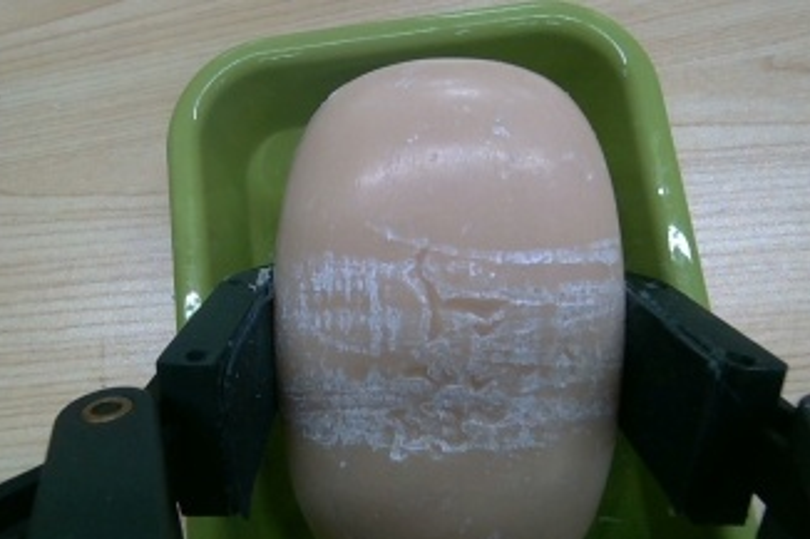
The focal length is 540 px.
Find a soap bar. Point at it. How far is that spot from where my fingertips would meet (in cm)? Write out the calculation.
Where the fingertips would meet: at (431, 334), depth ≈ 11.4 cm
Soap bar: at (448, 254), depth ≈ 7.3 cm
Ahead = object depth − fingertip depth = 7.3 − 11.4 = -4.1 cm
Right of the fingertips ≈ -0.1 cm
Down from the fingertips ≈ -1.3 cm
Total distance = √(ahead² + right² + down²) = √((-4.1)² + (-0.1)² + (-1.3)²) = 4.3 cm
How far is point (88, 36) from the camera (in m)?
0.15
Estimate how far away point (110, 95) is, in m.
0.14
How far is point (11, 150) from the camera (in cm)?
14.3
